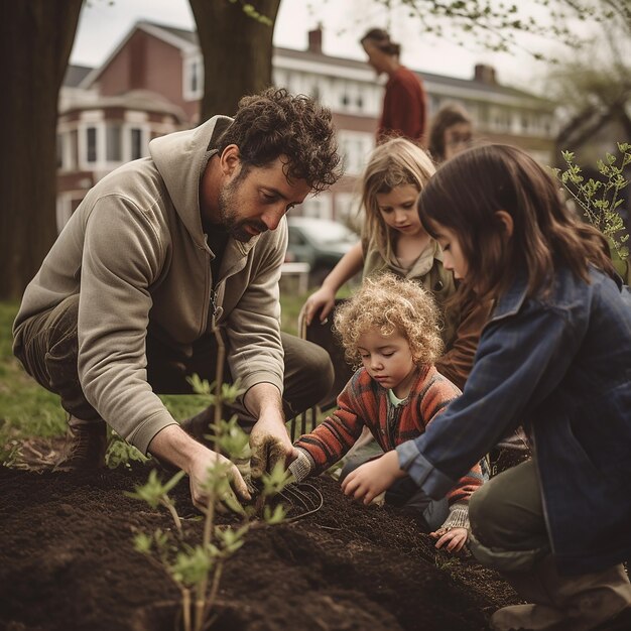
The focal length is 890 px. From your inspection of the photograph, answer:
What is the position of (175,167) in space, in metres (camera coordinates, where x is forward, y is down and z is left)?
(3.38, -0.56, 0.53)

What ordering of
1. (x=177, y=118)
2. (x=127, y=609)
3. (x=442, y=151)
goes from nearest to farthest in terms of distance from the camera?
(x=127, y=609), (x=442, y=151), (x=177, y=118)

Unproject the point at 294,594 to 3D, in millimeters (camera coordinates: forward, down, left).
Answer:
(2127, 667, 49)

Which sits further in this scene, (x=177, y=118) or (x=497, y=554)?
(x=177, y=118)

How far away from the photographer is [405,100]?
261 inches

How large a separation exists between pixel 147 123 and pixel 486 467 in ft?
122

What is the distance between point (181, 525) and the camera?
256cm

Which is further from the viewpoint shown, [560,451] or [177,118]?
[177,118]

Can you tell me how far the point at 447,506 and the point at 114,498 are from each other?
1180 millimetres

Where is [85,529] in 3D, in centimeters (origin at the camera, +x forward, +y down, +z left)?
(246, 59, 64)

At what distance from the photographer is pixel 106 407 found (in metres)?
2.89

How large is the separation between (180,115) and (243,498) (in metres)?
39.8

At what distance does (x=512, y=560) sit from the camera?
2.47 meters

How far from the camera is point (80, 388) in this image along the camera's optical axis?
11.8ft

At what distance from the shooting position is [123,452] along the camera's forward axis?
13.6 feet

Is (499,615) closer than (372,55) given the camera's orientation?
Yes

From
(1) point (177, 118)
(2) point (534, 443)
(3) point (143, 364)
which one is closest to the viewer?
(2) point (534, 443)

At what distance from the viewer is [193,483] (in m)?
2.60

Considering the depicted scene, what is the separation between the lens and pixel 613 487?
2.31 meters

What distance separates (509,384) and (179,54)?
4224cm

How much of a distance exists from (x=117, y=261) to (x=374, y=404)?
1091mm

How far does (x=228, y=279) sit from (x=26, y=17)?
736 centimetres

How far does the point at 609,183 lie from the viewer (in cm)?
314
